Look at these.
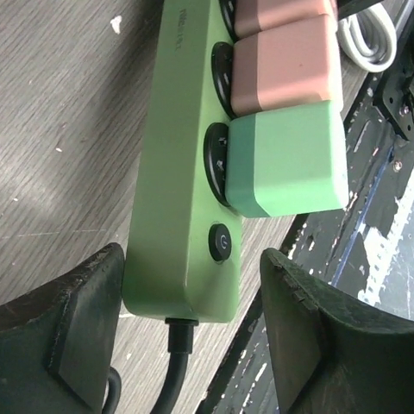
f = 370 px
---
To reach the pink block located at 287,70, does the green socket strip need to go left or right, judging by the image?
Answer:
right
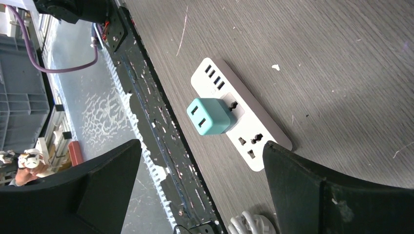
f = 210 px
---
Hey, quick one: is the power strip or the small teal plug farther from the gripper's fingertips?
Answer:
the power strip
